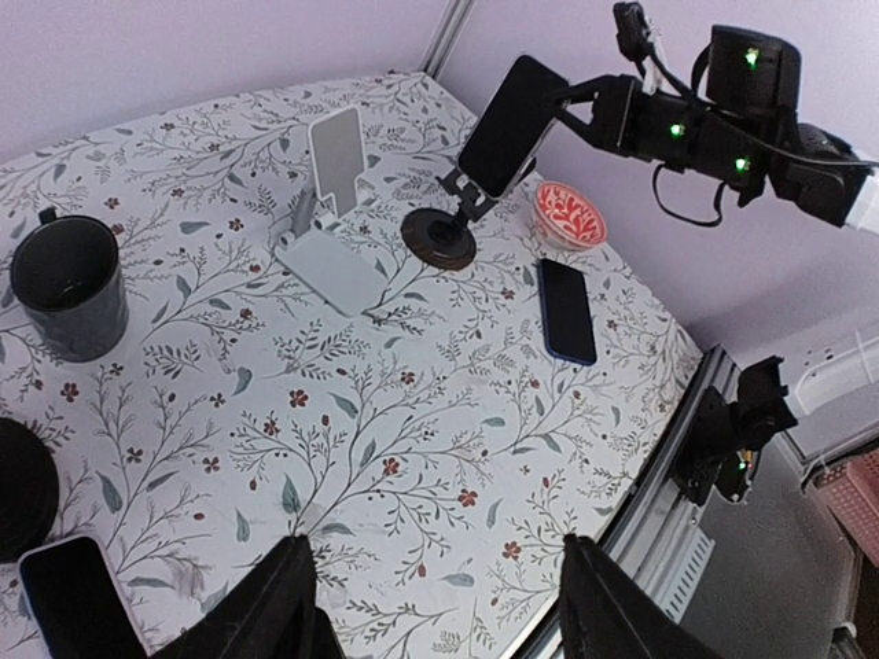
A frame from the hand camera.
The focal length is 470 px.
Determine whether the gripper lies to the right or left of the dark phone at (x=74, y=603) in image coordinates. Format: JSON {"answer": "right"}
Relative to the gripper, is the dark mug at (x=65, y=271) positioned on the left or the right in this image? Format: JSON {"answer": "left"}
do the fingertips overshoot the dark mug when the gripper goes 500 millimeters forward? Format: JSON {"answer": true}
